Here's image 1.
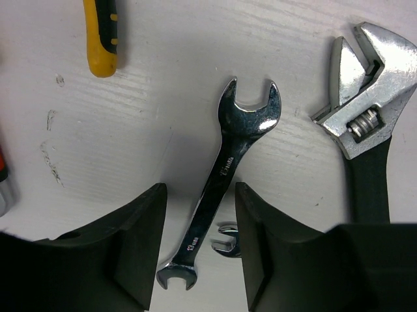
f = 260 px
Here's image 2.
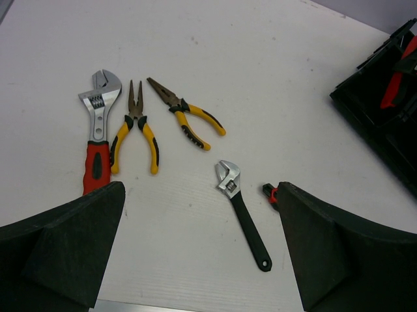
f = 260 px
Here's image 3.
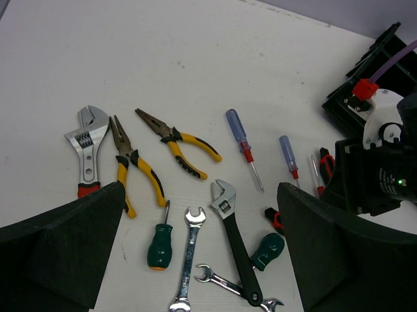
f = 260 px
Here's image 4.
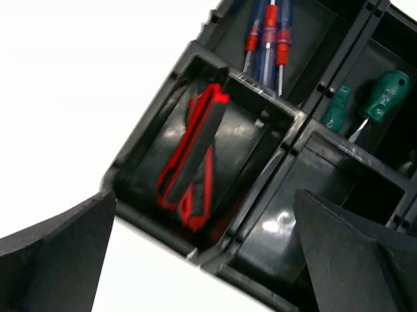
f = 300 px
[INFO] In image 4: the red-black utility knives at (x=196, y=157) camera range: 26.5 cm.
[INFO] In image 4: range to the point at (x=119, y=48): 32.7 cm.
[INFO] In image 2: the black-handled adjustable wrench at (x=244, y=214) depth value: 41.0 cm.
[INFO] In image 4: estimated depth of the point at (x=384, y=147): 33.8 cm.
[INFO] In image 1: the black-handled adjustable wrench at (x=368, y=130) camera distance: 12.6 cm.
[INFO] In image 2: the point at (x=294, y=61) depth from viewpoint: 54.1 cm.
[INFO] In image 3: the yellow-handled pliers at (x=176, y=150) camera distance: 40.4 cm.
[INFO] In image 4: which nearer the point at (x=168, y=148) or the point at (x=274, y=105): The point at (x=274, y=105).
